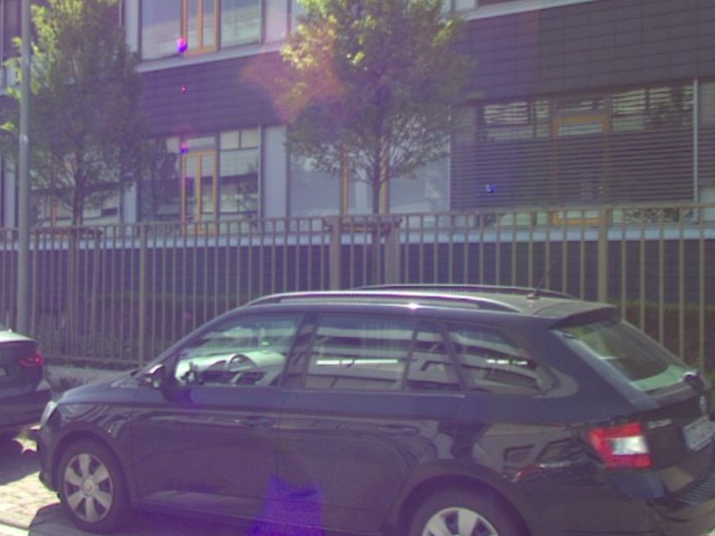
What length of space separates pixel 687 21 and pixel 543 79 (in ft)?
7.48

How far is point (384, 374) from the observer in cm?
513

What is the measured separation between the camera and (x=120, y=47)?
13.9 metres

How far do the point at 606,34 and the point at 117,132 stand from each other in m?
8.08

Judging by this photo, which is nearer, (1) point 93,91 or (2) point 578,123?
(1) point 93,91

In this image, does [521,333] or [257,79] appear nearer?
[521,333]

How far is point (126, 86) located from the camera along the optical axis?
14072 millimetres

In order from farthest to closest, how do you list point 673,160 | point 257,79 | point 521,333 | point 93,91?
point 257,79
point 673,160
point 93,91
point 521,333

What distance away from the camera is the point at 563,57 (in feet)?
57.6

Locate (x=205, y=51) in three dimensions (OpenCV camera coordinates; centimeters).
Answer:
(-320, -444, 2112)

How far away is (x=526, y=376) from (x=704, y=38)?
12980 mm

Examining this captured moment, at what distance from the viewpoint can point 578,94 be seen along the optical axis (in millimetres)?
17808

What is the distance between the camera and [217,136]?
2122 centimetres

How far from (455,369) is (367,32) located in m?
6.07

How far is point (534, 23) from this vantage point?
58.1ft

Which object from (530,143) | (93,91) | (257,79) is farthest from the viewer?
(257,79)

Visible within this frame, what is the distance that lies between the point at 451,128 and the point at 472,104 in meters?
0.42

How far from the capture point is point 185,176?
21718 millimetres

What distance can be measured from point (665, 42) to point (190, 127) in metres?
9.53

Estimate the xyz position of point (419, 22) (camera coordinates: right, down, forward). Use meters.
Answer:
(0.62, -2.52, 10.96)

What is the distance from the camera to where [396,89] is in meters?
11.1

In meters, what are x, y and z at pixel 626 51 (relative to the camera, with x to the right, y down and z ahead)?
(4.13, -3.32, 16.97)

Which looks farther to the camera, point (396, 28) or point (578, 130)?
point (578, 130)
